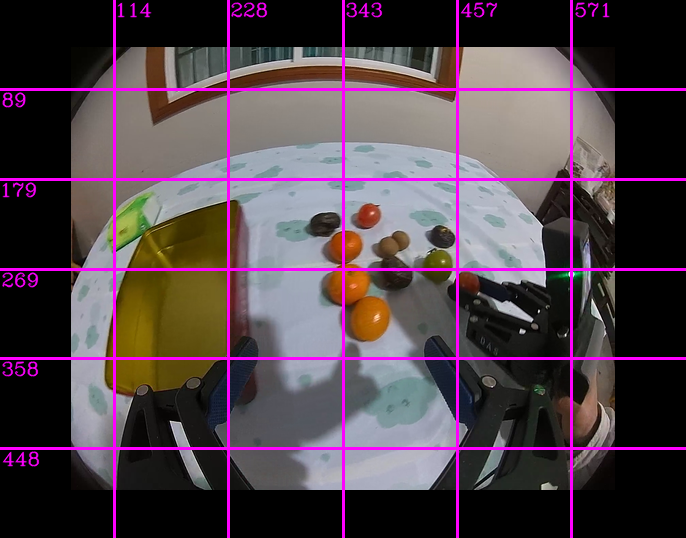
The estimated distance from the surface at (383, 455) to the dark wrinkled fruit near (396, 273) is 6.9 inches.
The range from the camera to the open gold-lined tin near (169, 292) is 8.1 inches.
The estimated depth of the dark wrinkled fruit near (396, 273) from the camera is 8.2 inches.
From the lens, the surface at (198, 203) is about 12.7 inches away.
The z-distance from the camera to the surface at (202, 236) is 10.3 inches.
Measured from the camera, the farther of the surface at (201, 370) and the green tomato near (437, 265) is the green tomato near (437, 265).
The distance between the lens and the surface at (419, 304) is 8.5 inches.
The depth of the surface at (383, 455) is 5.0 inches.
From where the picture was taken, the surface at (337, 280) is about 7.7 inches away.
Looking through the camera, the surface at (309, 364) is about 6.9 inches away.
